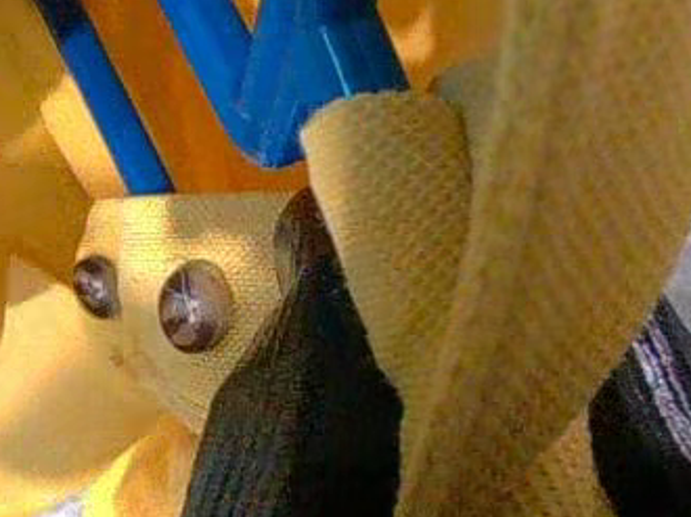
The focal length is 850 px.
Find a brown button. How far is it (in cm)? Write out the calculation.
Pixel: (193, 300)
Edge pixels: (196, 260), (196, 350)
Span in pixels = 350 - 260 = 90 px
Physical span ~ 1.0 cm
Depth = focal length * physical span / span in pixels = 850 * 1.0 / 90 = 9.4 cm
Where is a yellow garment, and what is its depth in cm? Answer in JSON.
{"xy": [509, 237], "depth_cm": 6.5}
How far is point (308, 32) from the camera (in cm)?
7.5
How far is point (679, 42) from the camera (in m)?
0.065
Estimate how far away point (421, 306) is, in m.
0.063
